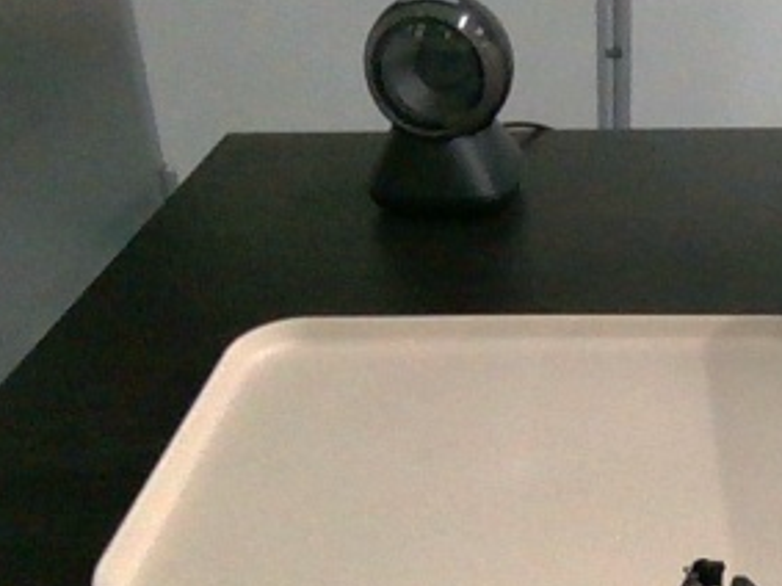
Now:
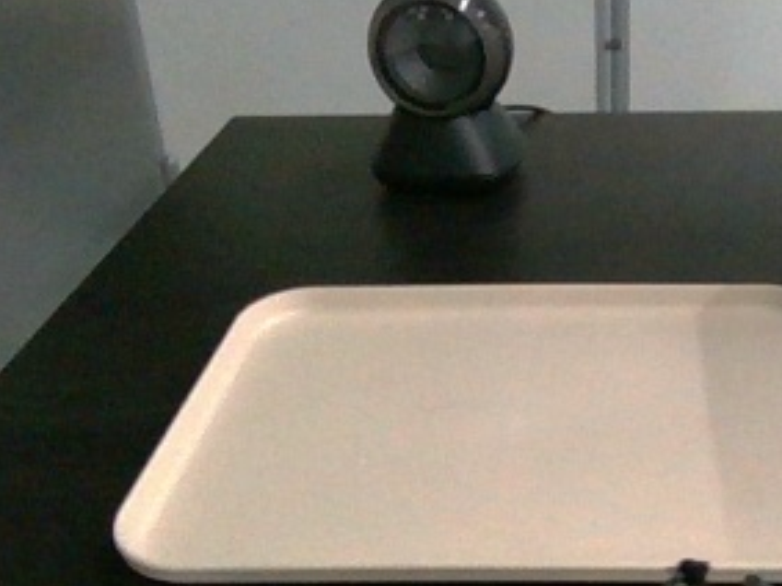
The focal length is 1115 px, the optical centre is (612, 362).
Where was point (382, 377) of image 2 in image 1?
[377, 414]
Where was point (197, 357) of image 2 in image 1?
[186, 392]
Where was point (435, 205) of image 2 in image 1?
[433, 229]
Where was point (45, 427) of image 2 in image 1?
[26, 468]
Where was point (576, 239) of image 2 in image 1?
[578, 264]
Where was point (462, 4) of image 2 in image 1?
[461, 21]
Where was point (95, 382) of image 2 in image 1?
[79, 419]
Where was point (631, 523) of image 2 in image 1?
[637, 576]
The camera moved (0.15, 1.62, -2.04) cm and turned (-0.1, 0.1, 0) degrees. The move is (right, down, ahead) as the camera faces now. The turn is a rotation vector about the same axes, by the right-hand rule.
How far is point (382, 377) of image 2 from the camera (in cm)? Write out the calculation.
Same point in image 1: (377, 414)
Lens distortion: small
With the camera's turn undone = (377, 414) rotated by (0.1, -0.1, 0) degrees = (375, 412)
Disparity in y = 412 - 377 = 35 px
Pixels from centre = 412 - 362 = 50 px
Depth = (focal length * move down - pixels from centre * move ahead) / disparity = (1115 * 1.62 - 50 * (-2.04)) / 35 = (1806.3 - (-102)) / 35 = 1908.3 / 35 = 54.5 cm
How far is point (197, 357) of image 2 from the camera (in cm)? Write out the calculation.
Same point in image 1: (186, 392)
Lens distortion: small
With the camera's turn undone = (186, 392) rotated by (0.1, -0.1, 0) degrees = (184, 390)
Disparity in y = 390 - 357 = 33 px
Pixels from centre = 390 - 362 = 28 px
Depth = (focal length * move down - pixels from centre * move ahead) / disparity = (1115 * 1.62 - 28 * (-2.04)) / 33 = (1806.3 - (-57.12)) / 33 = 1863.42 / 33 = 56.5 cm
